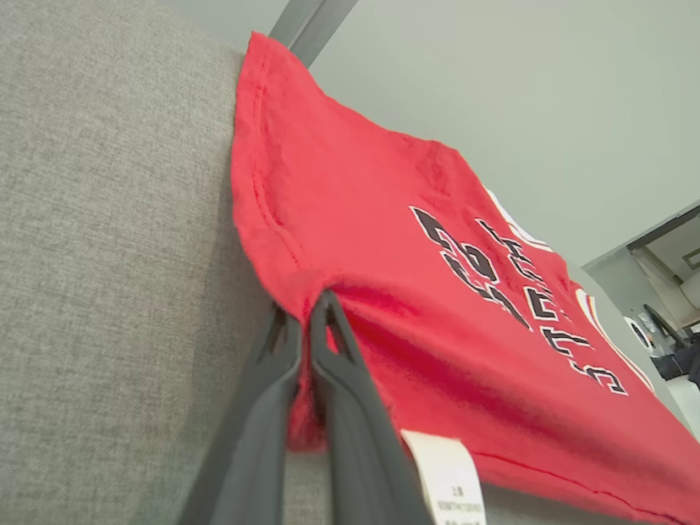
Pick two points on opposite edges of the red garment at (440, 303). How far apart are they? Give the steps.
True size ≈ 32.0 cm
Endpoints: (237, 95), (654, 522)
Apparent size = √((654 - 237)² + (522 - 95)²) = 597 px
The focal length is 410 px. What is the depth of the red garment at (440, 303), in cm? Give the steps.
Depth = focal length · true size / apparent size = 410 · 32.0 / 597 = 22.0 cm
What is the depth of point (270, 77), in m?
0.274
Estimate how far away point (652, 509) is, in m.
0.196
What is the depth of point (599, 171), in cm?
85.0
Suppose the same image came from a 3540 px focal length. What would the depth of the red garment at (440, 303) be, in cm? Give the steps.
Depth = focal length · true size / apparent size = 3540 · 32.0 / 597 = 189.7 cm
